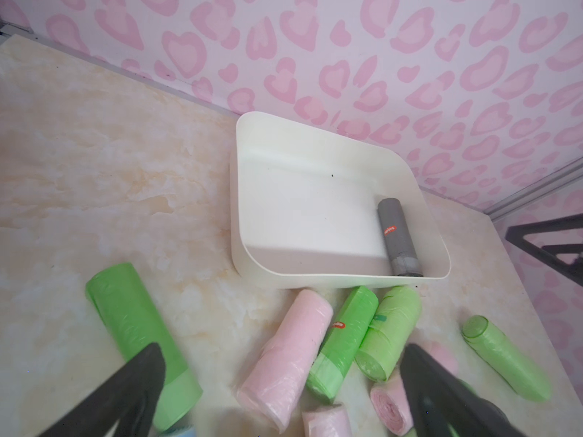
Q: How far into the scene is the surface at 132,182, counting from the camera?
A: 32.5 centimeters
Q: What is the depth value of the surface at 426,324?
A: 43.1 centimeters
Q: How far is the surface at 274,415 from me, looking through this camera?
A: 23.4 centimeters
Q: Estimate the distance that separates the surface at 248,209 and the surface at 426,324.
A: 35.6 centimeters
Q: How do the surface at 183,133 and the surface at 363,198 compare, which is closer to the camera?
A: The surface at 183,133
Q: What's the distance to the surface at 541,38 from the camera position?
A: 41.4 centimeters
